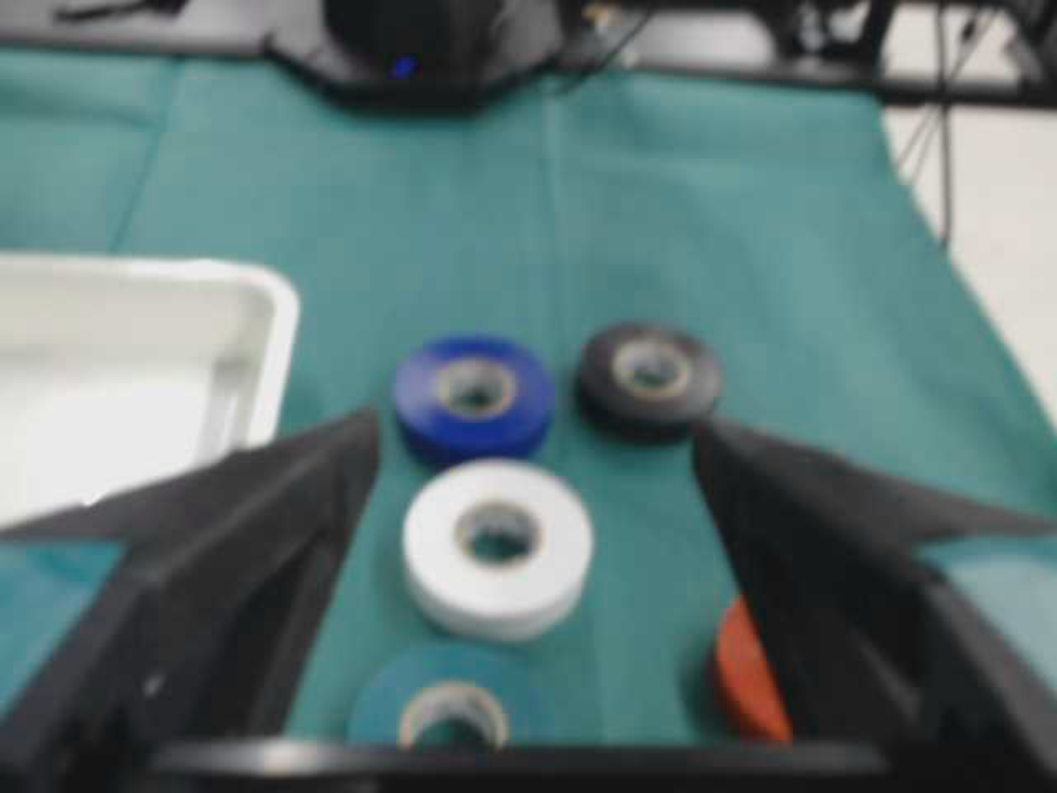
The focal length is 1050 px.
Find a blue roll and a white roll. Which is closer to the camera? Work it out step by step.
Blue roll: pixel (474, 397), depth ≈ 49.9 cm
White roll: pixel (507, 598), depth ≈ 40.5 cm
Depths: 40.5 < 49.9
Answer: white roll
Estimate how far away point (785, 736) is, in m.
0.37
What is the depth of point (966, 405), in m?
0.54
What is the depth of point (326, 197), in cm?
62.2
